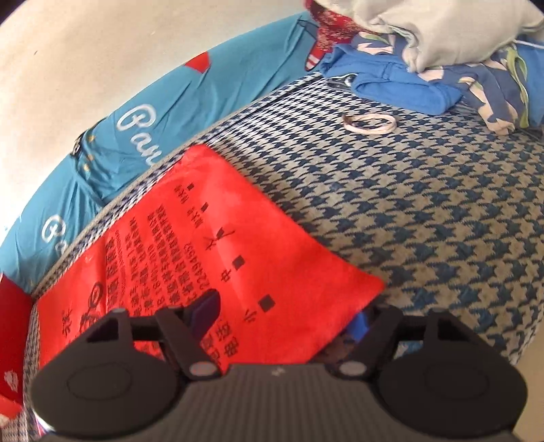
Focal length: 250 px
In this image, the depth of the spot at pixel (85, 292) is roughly 0.302 meters.
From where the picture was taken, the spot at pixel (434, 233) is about 0.164 meters away.
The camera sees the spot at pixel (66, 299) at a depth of 0.315 meters.
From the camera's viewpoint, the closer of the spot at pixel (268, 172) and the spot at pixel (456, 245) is the spot at pixel (456, 245).
